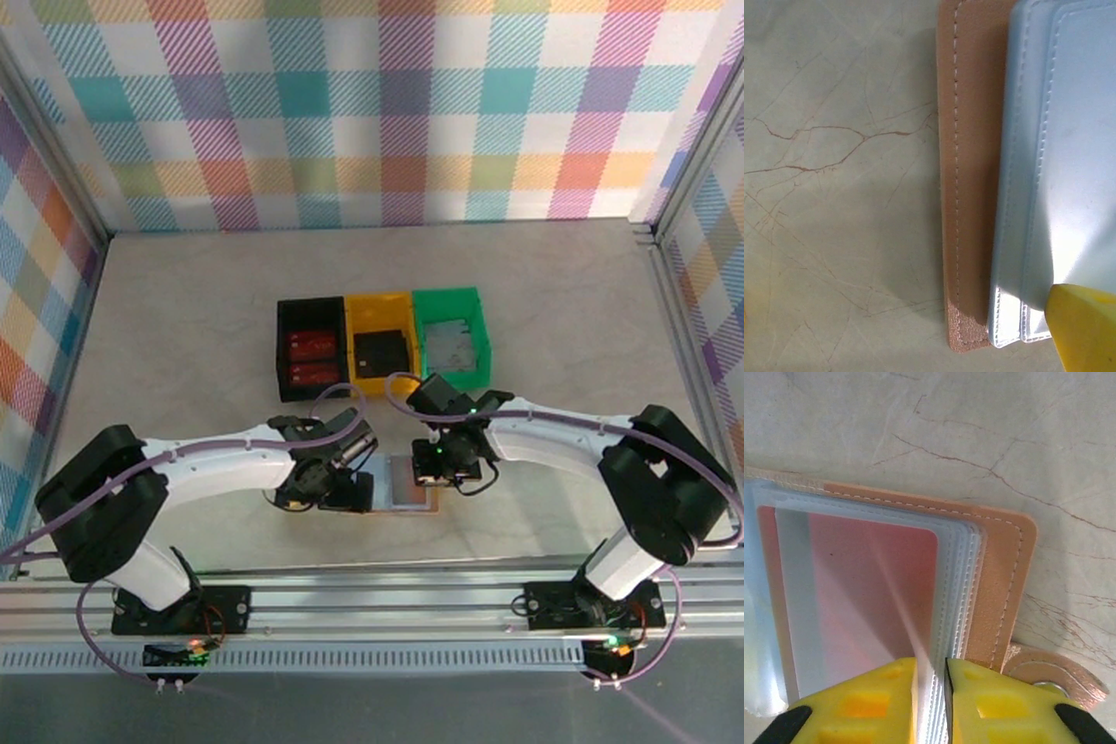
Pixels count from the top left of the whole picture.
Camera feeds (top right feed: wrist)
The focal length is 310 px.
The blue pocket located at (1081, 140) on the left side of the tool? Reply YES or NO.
NO
